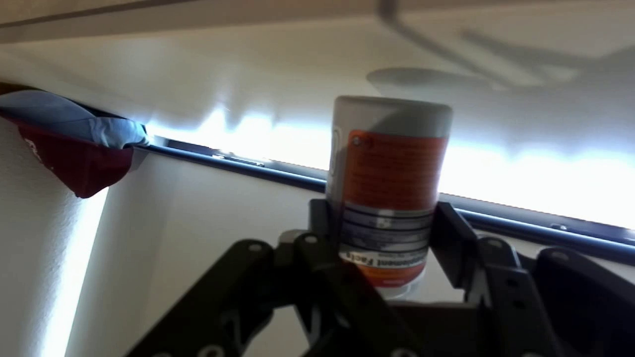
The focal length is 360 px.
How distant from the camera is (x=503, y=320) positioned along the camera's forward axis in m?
0.080

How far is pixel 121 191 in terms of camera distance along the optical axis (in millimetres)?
833

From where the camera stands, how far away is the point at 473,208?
0.483 m

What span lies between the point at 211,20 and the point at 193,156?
571 millimetres

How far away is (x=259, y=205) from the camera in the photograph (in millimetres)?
621

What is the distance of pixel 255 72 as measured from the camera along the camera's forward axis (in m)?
0.220

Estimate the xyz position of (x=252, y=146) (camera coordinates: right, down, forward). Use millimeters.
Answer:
(-109, -57, 607)

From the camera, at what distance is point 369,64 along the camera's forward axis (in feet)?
0.548

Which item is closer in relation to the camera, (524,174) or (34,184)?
(524,174)

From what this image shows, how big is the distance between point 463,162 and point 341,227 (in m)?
0.222

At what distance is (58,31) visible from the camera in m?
0.263

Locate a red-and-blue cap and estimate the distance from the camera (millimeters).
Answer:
(84, 158), 669 millimeters

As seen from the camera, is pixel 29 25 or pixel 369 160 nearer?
pixel 369 160

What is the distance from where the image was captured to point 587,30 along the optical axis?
0.105 metres

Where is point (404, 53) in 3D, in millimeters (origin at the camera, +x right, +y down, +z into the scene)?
(35, -52, 149)

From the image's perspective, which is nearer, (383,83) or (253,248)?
(253,248)

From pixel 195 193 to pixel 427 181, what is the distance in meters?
0.630

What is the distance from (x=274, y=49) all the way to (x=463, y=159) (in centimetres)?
20.9
